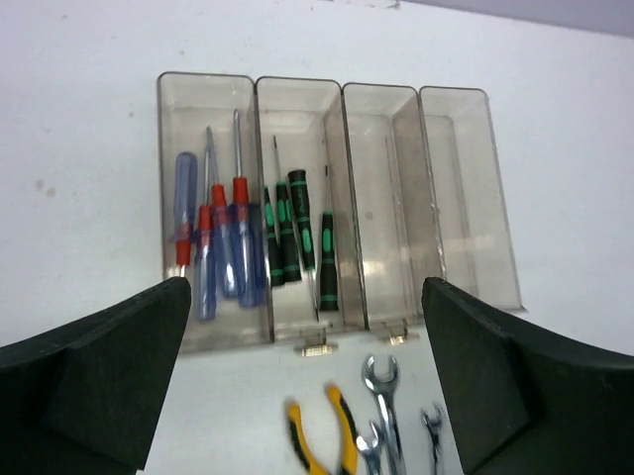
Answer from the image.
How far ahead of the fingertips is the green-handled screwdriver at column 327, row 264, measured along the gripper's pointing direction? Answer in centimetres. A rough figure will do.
Approx. 13 cm.
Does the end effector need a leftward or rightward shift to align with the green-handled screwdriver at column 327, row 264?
Right.
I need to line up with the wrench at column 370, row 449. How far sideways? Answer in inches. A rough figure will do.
Right by 2 in.
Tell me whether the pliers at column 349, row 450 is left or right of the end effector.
Right.
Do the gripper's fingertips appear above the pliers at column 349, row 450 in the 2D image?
Yes.
